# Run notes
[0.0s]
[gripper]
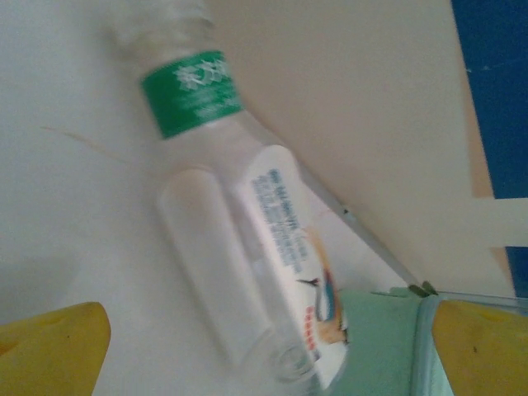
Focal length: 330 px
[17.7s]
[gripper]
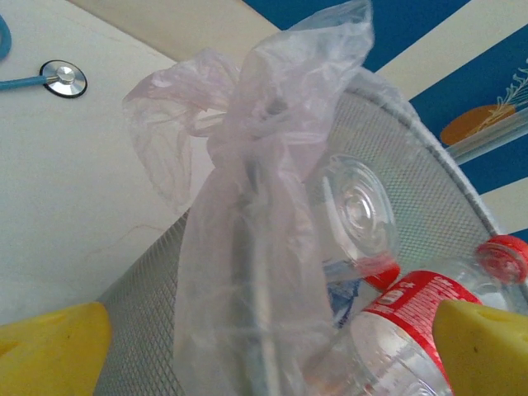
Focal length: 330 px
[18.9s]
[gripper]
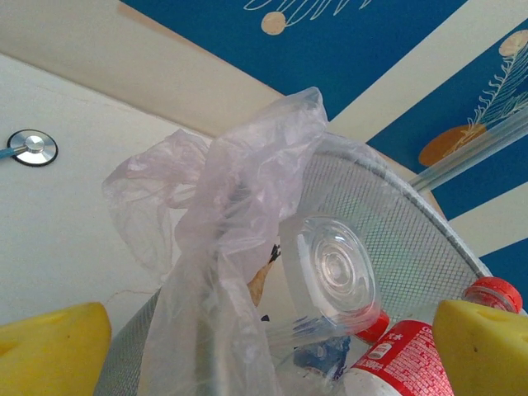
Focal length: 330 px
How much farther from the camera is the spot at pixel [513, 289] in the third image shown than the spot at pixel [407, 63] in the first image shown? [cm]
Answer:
2.9 centimetres
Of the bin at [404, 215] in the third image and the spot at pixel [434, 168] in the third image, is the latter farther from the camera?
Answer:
yes
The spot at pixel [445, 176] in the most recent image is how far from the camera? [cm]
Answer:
85.2 centimetres
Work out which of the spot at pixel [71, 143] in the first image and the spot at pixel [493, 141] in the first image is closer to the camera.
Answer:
the spot at pixel [71, 143] in the first image
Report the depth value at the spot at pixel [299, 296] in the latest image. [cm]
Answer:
14.5 centimetres
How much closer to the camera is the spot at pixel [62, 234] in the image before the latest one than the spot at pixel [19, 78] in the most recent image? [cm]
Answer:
9.8 centimetres
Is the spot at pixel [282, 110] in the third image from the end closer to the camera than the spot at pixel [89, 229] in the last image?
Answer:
yes
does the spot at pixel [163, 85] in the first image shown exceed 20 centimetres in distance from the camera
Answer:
no
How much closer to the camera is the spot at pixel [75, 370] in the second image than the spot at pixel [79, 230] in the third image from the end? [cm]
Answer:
5.5 centimetres
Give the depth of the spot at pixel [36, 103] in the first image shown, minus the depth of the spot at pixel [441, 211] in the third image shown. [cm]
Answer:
-72.3 centimetres
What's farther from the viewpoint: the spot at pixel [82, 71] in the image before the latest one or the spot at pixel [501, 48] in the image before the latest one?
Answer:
the spot at pixel [501, 48] in the image before the latest one
